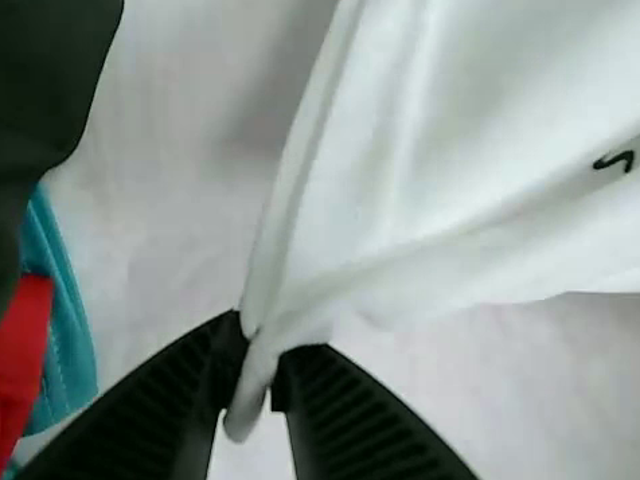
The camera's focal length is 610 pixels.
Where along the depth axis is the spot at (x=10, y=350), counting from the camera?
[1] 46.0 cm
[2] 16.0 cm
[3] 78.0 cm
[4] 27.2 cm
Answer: 2
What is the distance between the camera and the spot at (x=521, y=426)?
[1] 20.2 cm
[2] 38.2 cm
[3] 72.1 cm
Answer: 1
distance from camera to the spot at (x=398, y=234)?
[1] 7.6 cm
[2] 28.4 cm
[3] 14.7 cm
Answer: 3
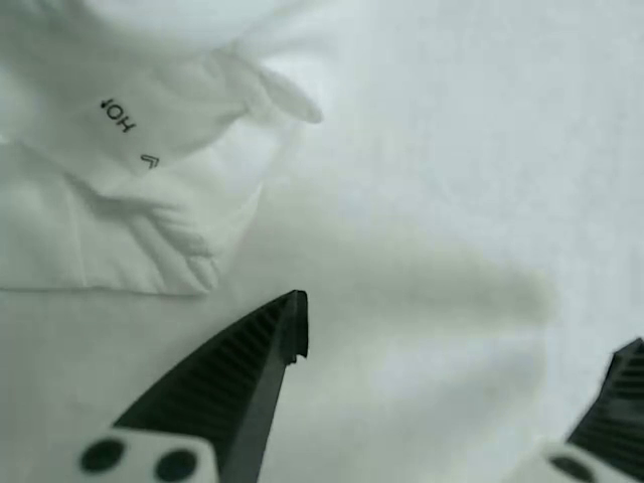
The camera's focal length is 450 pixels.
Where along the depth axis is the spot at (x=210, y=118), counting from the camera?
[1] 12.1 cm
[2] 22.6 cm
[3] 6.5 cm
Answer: 1
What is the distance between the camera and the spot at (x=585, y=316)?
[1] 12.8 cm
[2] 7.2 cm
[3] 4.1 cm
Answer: 1
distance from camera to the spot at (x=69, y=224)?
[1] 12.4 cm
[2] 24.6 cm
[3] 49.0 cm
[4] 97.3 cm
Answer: 1
